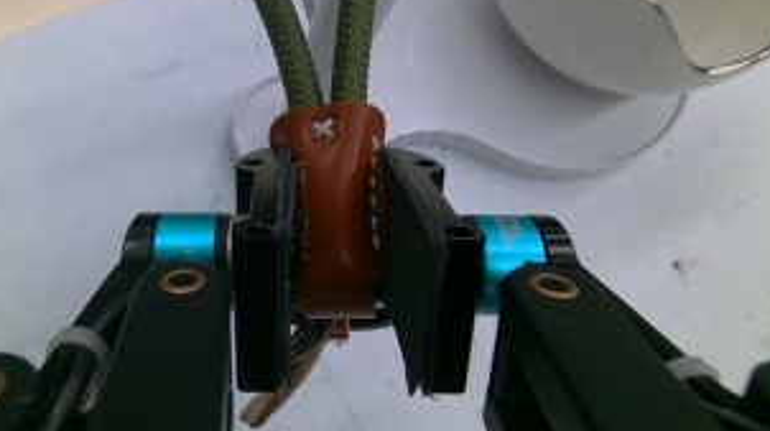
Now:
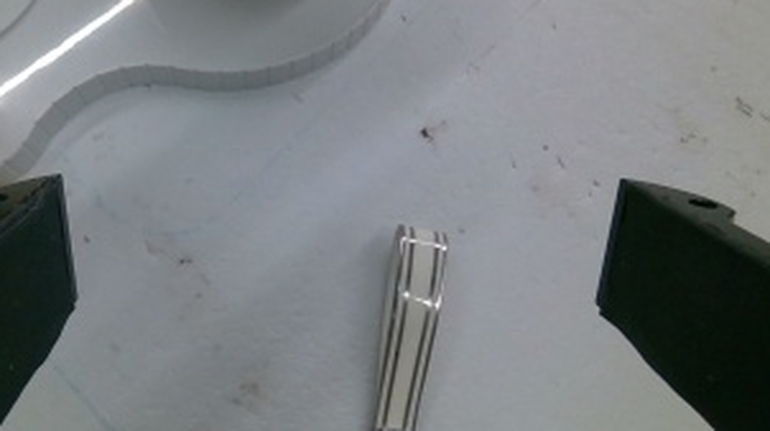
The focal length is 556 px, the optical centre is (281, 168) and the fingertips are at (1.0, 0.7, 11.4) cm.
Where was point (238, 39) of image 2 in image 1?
[539, 134]
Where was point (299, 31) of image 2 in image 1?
[591, 143]
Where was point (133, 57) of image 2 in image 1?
[447, 123]
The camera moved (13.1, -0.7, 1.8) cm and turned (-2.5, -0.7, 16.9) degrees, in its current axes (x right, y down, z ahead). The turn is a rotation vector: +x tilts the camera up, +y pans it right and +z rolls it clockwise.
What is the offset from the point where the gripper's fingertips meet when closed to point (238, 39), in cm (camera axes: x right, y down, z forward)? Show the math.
Match in image 1: (539, 134)
Lens distortion: small
With the camera's turn undone = (539, 134) rotated by (2.5, 0.7, -16.9) degrees = (524, 34)
Parallax in x = 524 - 238 = 286 px
Pixels from centre = 524 - 281 = 243 px
Depth = (focal length × move right - pixels from centre × move ahead) / parallax = (556 × 13.1 - 243 × 1.8) / 286 = (7283.6 - 437.4) / 286 = 6846.2 / 286 = 23.9 cm
Right of the camera = (x - centre x) × depth / focal length = (238 - 281) × 23.9 / 556 = -1.8 cm
Down from the camera = (y - centre y) × depth / focal length = (39 - 168) × 23.9 / 556 = -5.5 cm
From the fingertips = (right, down, depth) - fingertips = (-1.8, -5.5, 23.9) - (1.0, 0.7, 11.4) = (-2.8, -6.2, 12.5) cm
Between the fingers? no
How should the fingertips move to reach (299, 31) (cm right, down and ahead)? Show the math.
Match in image 1: (591, 143)
Lens distortion: small
With the camera's turn undone = (591, 143) rotated by (2.5, 0.7, -16.9) degrees = (577, 27)
Parallax in x = 577 - 299 = 278 px
Pixels from centre = 577 - 281 = 296 px
Depth = (focal length × move right - pixels from centre × move ahead) / parallax = (556 × 13.1 - 296 × 1.8) / 278 = (7283.6 - 532.8) / 278 = 6750.8 / 278 = 24.3 cm
Right of the camera = (x - centre x) × depth / focal length = (299 - 281) × 24.3 / 556 = 0.8 cm
Down from the camera = (y - centre y) × depth / focal length = (31 - 168) × 24.3 / 556 = -6.0 cm
From the fingertips = (right, down, depth) - fingertips = (0.8, -6.0, 24.3) - (1.0, 0.7, 11.4) = (-0.2, -6.7, 12.9) cm
Between the fingers? no
